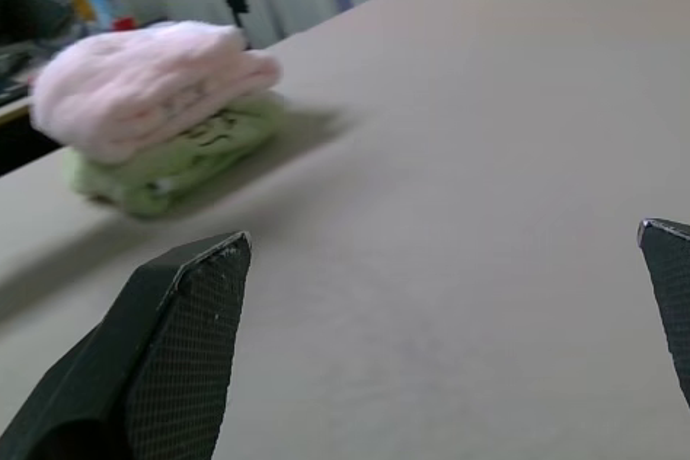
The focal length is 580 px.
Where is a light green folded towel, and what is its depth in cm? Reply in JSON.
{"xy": [182, 162], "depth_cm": 42.5}
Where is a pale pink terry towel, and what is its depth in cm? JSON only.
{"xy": [153, 85], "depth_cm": 40.4}
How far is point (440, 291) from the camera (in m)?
0.264
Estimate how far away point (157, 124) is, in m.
0.411
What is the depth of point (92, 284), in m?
0.361
